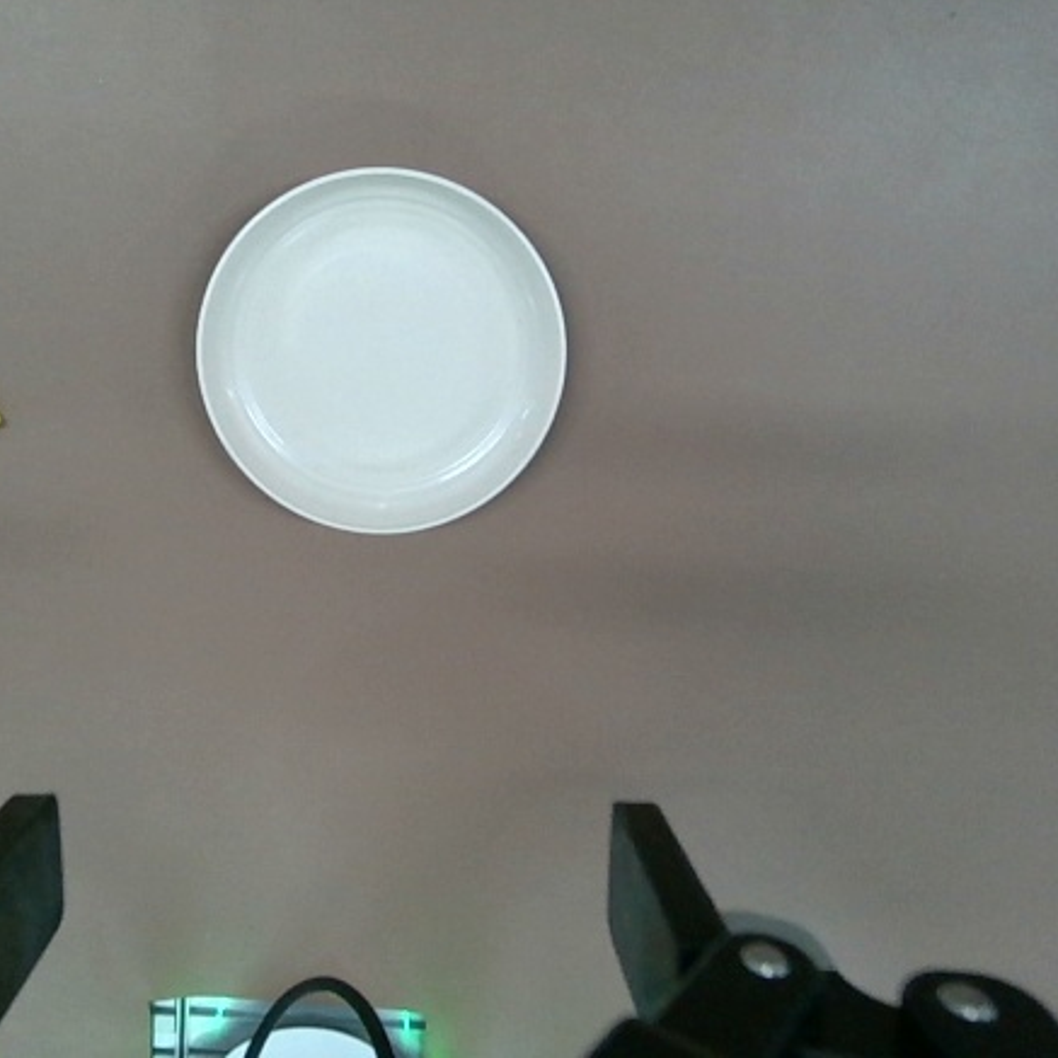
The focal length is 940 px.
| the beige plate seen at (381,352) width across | 20 centimeters |
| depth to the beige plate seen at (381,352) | 52 centimeters |
